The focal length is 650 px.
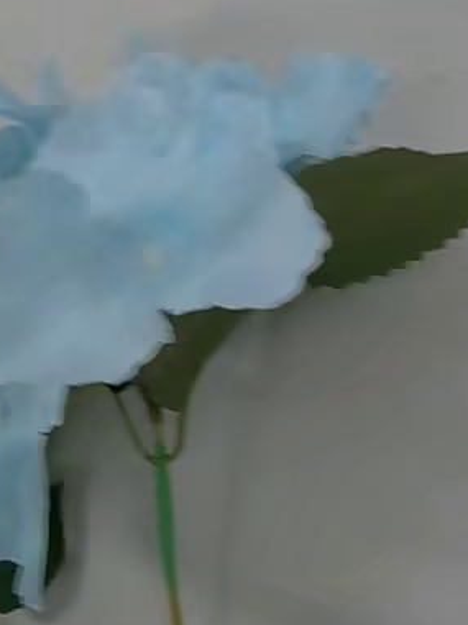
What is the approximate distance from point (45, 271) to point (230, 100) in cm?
5.5

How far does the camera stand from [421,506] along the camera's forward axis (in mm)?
182

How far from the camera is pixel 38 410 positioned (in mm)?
112

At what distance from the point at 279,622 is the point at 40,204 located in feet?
0.495

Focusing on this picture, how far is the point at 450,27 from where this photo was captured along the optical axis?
197mm

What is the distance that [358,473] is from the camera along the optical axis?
0.190 meters

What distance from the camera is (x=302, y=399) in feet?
0.659

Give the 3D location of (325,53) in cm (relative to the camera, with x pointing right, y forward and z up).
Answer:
(2.9, 21.3, 8.2)

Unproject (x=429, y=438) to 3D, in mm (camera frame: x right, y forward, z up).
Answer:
(56, 184, -36)

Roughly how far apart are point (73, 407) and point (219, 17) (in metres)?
0.148

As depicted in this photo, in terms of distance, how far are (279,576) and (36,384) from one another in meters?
0.129

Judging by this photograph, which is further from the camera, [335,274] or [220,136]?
[335,274]

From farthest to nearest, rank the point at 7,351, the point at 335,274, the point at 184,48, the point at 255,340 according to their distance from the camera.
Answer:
the point at 184,48 > the point at 255,340 > the point at 335,274 > the point at 7,351

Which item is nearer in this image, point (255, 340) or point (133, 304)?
point (133, 304)

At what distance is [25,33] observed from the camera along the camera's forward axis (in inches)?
10.61

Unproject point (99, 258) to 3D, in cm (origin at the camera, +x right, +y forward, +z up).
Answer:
(-2.3, 11.3, 0.9)

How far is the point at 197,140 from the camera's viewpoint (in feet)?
0.432

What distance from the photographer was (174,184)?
0.125 meters

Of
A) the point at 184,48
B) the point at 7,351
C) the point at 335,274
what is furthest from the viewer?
the point at 184,48

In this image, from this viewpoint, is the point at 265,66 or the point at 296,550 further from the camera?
the point at 265,66

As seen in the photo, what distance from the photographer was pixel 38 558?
0.120 meters

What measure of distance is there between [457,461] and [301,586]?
2.41 inches

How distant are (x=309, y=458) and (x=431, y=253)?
0.071 meters
